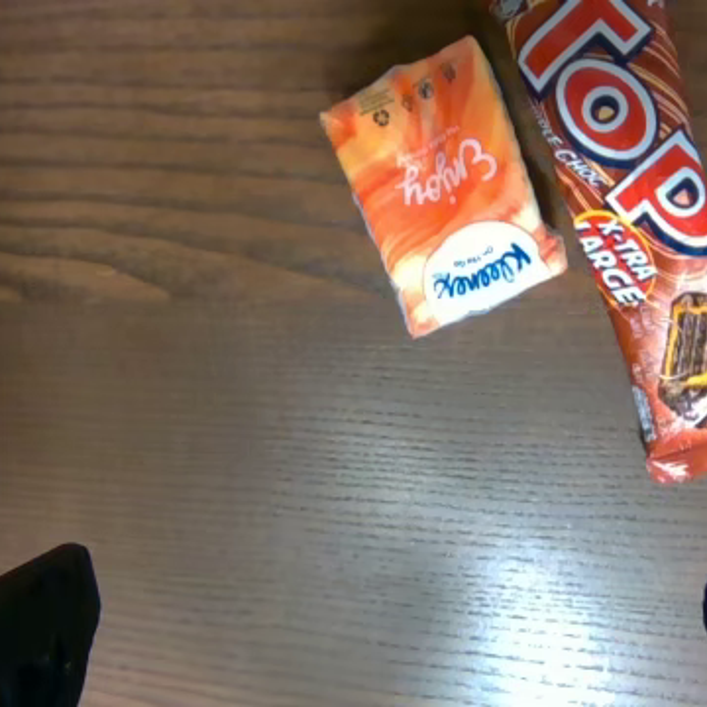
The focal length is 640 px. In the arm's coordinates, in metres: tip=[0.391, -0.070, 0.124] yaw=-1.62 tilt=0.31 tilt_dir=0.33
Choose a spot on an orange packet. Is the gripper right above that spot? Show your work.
Orange packet: pixel (423, 138)
Going straight down, the gripper lands at: (440, 389)
Offset right in the picture ~ -0.005 m
Offset up in the picture ~ 0.080 m
Picture right, in the arm's axes = (cos(yaw), sin(yaw)) = (cos(-1.62), sin(-1.62)) = (-0.049, -0.999)
Picture up, in the arm's axes = (-sin(yaw), cos(yaw)) = (0.999, -0.049)
Move = offset right * picture right + offset up * picture up = -0.005 * (-0.049, -0.999) + 0.080 * (0.999, -0.049) = (0.080, 0.001) m
New position = tip + move = (0.391, -0.070) + (0.080, 0.001) = (0.471, -0.069) m
Distance to move = sqrt(0.080**2 + 0.001**2) = 0.080 m
Lined up (within 0.02 m)? 0.080 >= 0.02, so no
